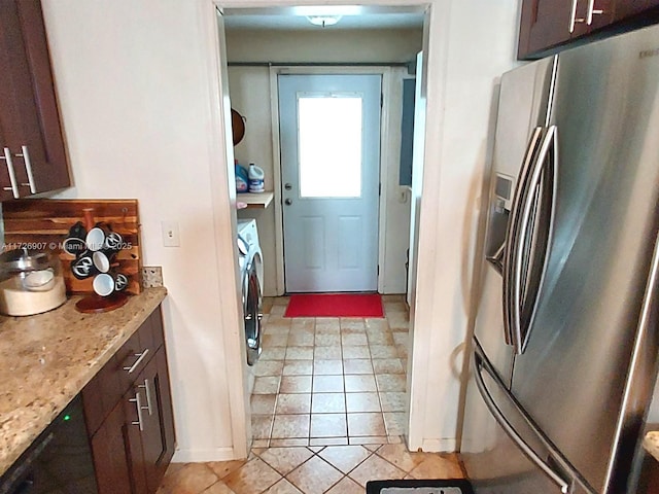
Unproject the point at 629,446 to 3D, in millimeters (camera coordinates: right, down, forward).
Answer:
(676, 448, 972)

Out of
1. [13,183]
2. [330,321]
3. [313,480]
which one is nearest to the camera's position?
[13,183]

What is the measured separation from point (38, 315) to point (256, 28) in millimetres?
2787

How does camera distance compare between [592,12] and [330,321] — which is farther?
[330,321]

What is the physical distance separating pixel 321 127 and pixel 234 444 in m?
2.65

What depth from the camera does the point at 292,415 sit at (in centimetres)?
241

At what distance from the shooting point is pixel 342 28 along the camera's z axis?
3504 mm

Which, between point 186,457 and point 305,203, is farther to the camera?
point 305,203

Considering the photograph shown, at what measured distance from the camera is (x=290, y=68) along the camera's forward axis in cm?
362

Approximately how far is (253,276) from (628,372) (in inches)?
89.1

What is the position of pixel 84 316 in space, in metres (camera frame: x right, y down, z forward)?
(-0.86, 0.25, 1.53)

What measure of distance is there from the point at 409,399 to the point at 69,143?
1847mm

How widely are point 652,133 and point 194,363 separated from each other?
184cm

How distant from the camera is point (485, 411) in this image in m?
1.69

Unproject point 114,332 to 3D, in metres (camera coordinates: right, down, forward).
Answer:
(-0.70, 0.28, 1.41)

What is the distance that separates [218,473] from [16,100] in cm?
172

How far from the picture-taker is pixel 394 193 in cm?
389

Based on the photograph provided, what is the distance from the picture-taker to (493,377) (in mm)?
1547

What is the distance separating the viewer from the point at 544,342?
1.22 m

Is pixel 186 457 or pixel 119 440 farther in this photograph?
pixel 186 457

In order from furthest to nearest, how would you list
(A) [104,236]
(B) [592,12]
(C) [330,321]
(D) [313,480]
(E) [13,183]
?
(C) [330,321] → (D) [313,480] → (A) [104,236] → (E) [13,183] → (B) [592,12]

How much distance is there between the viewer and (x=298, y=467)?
2.04 m

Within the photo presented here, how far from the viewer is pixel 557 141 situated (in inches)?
44.7
